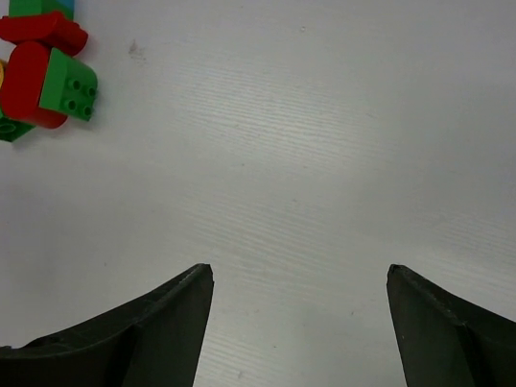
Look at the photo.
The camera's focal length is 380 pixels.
[request] As the camera sees it, are both 'the gripper isn't right of the green lego near column 69, row 85' and 'the green lego near column 69, row 85 isn't left of the gripper' true?
[reply] No
[request] Which half of the frame is the worse place to drop a tool that must not touch the green brick near column 31, row 7, right or left?
[reply] Left
[request] For the green brick near column 31, row 7 to switch to the other side of the gripper, must it move left or right in the camera's view?
[reply] Right
[request] After a vertical cut through the gripper's center, which piece, right or left, should I keep to get rid of the green lego near column 69, row 85?
[reply] Right
[request] Which of the green brick near column 31, row 7 or the green lego near column 69, row 85 sits with a smaller gap to the image's upper border?
[reply] The green brick
